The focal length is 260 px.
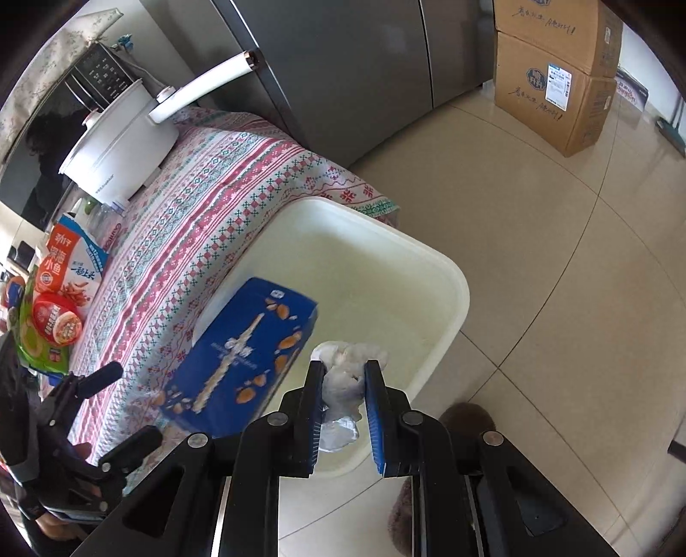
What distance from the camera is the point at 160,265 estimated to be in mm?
243

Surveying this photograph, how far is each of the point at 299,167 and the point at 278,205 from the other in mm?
45

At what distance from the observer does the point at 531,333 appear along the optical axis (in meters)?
0.402

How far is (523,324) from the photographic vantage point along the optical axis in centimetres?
41.1

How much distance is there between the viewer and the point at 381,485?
1.275 feet

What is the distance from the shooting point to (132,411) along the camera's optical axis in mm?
219

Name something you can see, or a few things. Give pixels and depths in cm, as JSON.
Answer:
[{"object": "crumpled white tissue", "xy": [344, 376], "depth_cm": 10.6}]

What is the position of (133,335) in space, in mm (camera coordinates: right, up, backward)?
(-234, -38, -221)

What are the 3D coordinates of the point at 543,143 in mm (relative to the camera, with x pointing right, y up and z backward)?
(598, 478, -517)

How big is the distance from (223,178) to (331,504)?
55.9cm

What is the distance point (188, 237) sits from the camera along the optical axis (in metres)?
0.242

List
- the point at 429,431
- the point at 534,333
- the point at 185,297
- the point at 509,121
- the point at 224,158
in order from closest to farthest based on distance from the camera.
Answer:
1. the point at 429,431
2. the point at 185,297
3. the point at 224,158
4. the point at 534,333
5. the point at 509,121

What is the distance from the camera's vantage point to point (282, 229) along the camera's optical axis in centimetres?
28.0

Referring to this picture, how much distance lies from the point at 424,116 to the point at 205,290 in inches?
30.68

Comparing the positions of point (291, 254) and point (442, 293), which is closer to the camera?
point (442, 293)

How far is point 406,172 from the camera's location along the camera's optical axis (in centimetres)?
57.4

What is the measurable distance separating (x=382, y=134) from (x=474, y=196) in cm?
26.8

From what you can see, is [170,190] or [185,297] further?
[170,190]
